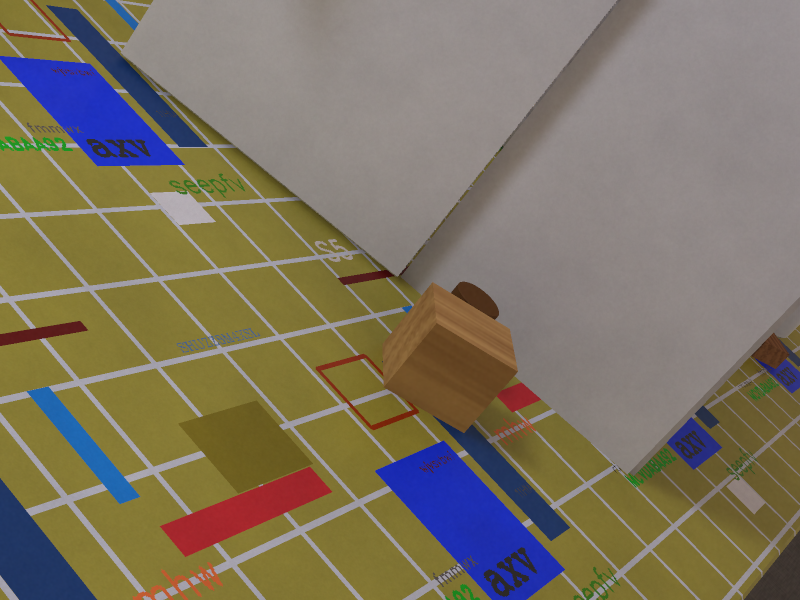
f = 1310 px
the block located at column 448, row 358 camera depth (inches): 22.9
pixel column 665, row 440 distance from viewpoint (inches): 26.4
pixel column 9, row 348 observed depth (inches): 17.5
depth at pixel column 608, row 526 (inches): 24.4
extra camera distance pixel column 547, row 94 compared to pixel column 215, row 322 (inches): 4.0
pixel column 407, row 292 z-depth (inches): 26.9
